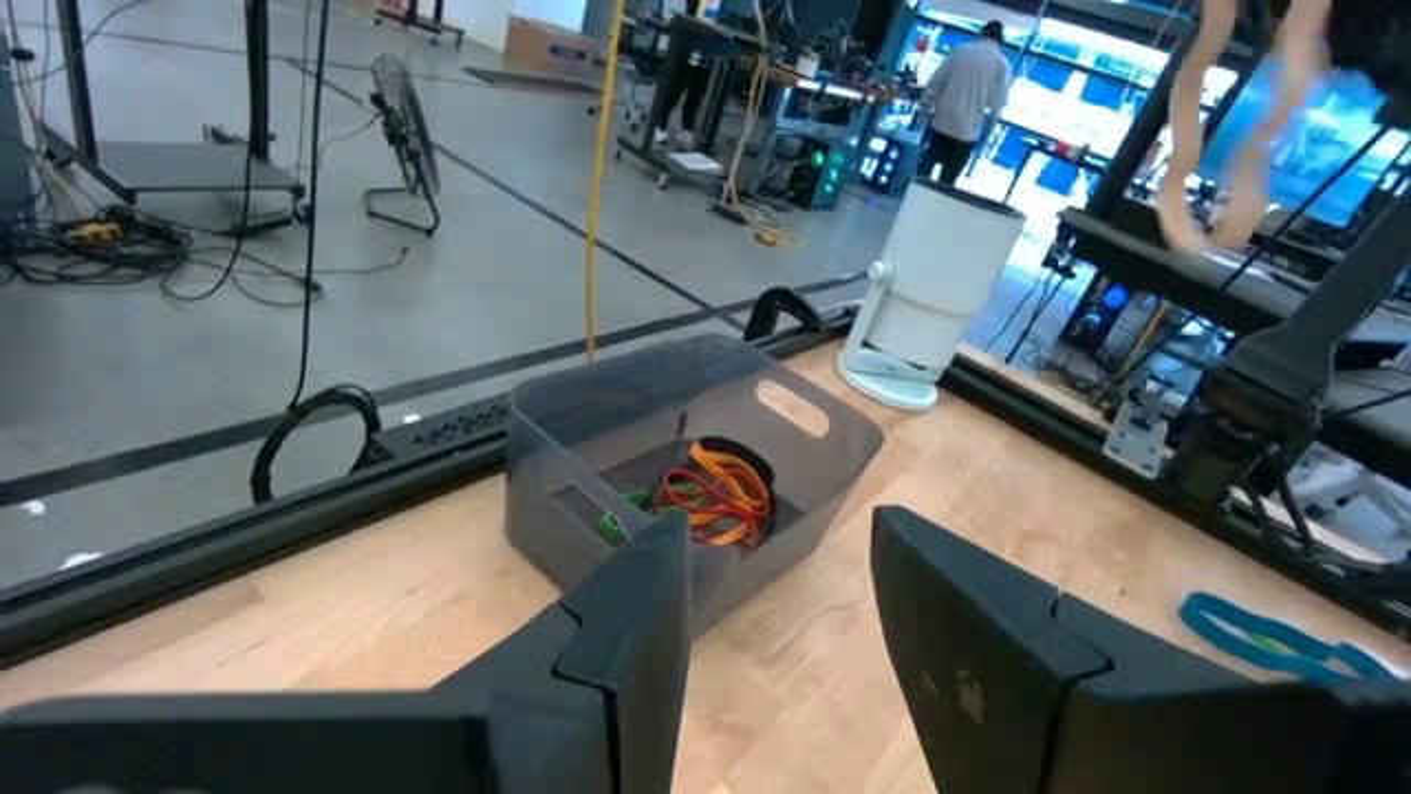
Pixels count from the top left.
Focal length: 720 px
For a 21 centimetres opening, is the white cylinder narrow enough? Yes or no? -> yes
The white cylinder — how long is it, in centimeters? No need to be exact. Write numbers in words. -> fifteen centimetres
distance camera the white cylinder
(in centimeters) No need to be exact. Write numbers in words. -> fifty-eight centimetres
